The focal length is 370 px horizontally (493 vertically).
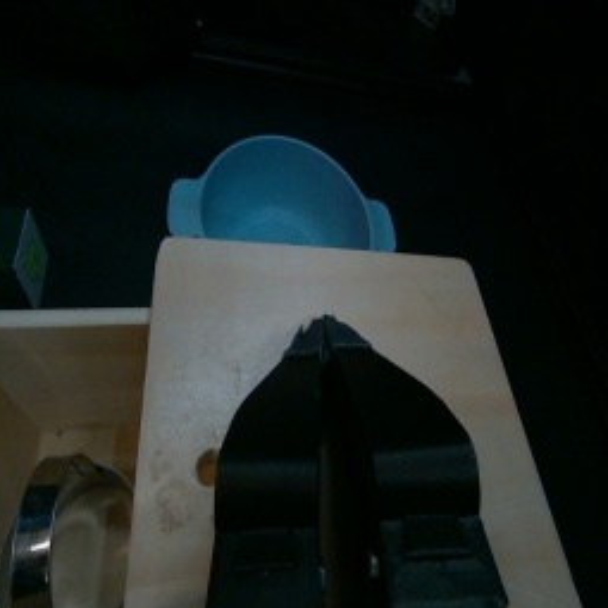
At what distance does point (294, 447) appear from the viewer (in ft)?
0.245

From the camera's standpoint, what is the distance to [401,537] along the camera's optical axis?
6.9 cm

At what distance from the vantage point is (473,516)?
0.071 m

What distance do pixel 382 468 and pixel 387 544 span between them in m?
0.010

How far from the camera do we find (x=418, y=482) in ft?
0.231

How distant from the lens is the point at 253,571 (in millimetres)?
65

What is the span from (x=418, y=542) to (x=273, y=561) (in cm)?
2.7

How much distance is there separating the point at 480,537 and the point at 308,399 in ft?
0.136

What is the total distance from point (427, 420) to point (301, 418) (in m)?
0.027

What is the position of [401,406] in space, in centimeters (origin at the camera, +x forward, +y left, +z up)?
(8.6, -2.2, -1.8)

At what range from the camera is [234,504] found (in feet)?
0.230

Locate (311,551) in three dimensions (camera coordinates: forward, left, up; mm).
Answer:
(68, -1, -34)

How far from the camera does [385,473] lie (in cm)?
7.1

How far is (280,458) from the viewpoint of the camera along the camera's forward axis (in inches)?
2.85

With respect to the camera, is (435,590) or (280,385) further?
(280,385)

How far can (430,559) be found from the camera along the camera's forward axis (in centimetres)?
6.6

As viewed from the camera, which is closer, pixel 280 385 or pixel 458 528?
pixel 458 528

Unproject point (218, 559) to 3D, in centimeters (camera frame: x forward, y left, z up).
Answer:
(6.7, 1.6, -3.5)
